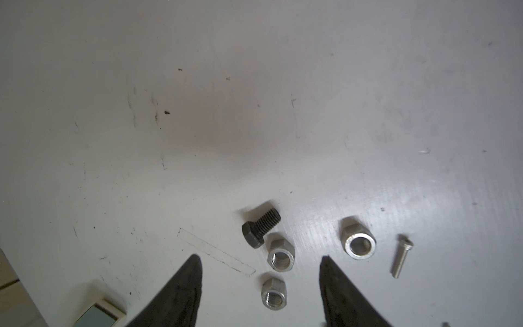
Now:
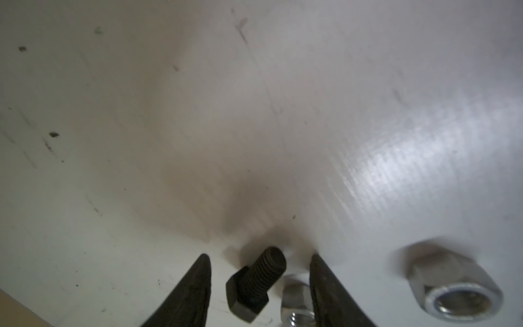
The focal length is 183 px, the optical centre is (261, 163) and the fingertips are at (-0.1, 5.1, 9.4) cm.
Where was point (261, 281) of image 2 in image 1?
[266, 223]
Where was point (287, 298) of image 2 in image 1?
[274, 245]
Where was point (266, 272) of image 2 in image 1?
[271, 218]
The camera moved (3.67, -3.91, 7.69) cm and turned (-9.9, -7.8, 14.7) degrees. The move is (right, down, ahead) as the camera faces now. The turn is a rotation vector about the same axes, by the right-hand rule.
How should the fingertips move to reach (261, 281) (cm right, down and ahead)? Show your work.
In image 1: (266, 223)
Lens distortion: small
Without the rotation = (266, 223) rotated by (9.9, 7.8, -14.7) degrees = (301, 184)
Shift in y = 184 - 281 = -97 px
Pixels from centre = 184 - 163 = 21 px
Depth = (focal length * move down - pixels from centre * move ahead) / shift = (183 * (-3.91) - 21 * 7.69) / (-97) = (-715.53 - 161.49) / (-97) = -877.02 / (-97) = 9.0 cm
Right of the camera ~ 0.0 cm
Down from the camera ~ 5.5 cm
Offset = (right, down, depth) - fingertips = (0.0, 5.5, 9.0) - (-0.1, 5.1, 9.4) = (0.1, 0.4, -0.4) cm
Between the fingers? yes
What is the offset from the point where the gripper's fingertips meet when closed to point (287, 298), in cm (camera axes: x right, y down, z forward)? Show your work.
In image 1: (274, 245)
Lens distortion: small
Without the rotation = (274, 245) rotated by (9.9, 7.8, -14.7) degrees = (314, 202)
Shift in y = 202 - 298 = -96 px
Pixels from centre = 202 - 163 = 39 px
Depth = (focal length * move down - pixels from centre * move ahead) / shift = (183 * (-3.91) - 39 * 7.69) / (-96) = (-715.53 - 299.91) / (-96) = -1015.44 / (-96) = 10.6 cm
Right of the camera ~ 1.5 cm
Down from the camera ~ 7.3 cm
Offset = (right, down, depth) - fingertips = (1.5, 7.3, 10.6) - (-0.1, 5.1, 9.4) = (1.6, 2.2, 1.2) cm
Between the fingers? no
